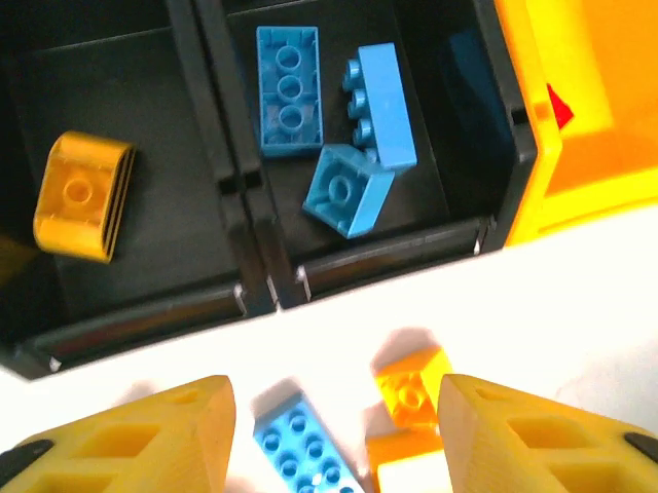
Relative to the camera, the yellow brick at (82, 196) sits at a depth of twenty centimetres.
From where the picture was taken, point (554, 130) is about sixteen centimetres away.
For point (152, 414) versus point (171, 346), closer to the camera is point (152, 414).
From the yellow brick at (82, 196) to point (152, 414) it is sixteen centimetres.
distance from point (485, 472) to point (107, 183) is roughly twenty centimetres
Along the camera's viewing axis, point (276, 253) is sixteen centimetres out.
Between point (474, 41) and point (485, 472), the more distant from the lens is point (474, 41).
